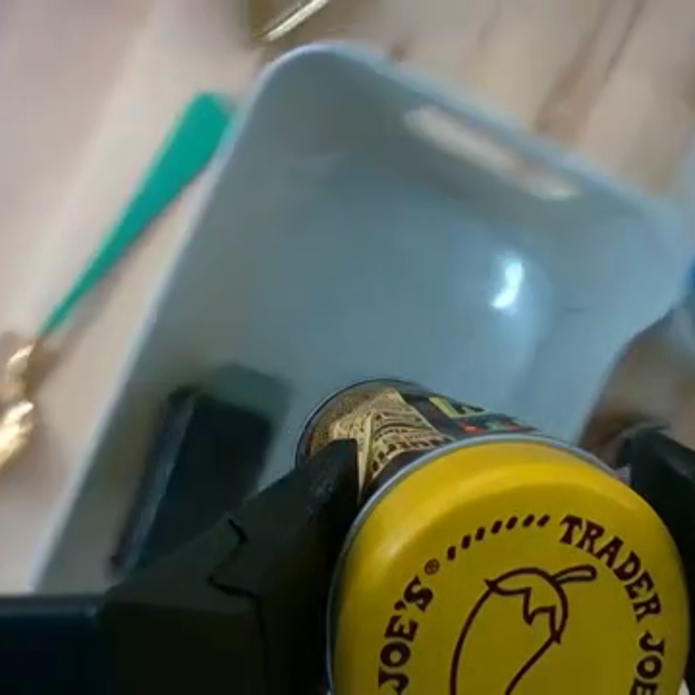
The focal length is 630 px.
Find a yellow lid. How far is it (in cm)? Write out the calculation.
Location: (512, 589)
Edge pixels: (342, 567), (680, 567)
Span in pixels = 680 − 342 = 338 px
True span ≈ 4.3 cm
Distance = focal length × true span ÷ span in pixels = 630 × 4.3 ÷ 338 = 8.0 cm
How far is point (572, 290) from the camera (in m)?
0.255
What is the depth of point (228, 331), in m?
0.246
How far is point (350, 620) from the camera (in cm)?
7.2
